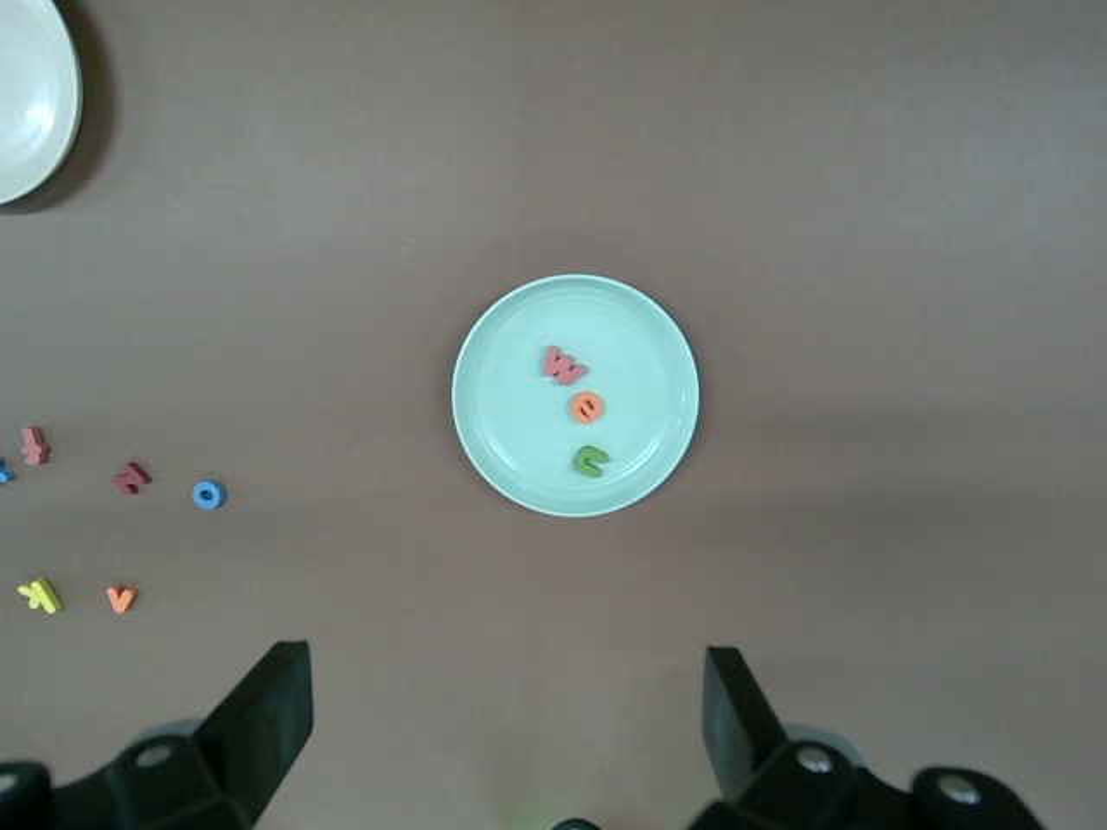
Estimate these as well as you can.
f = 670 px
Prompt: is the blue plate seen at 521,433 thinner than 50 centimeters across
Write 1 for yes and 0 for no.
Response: 1

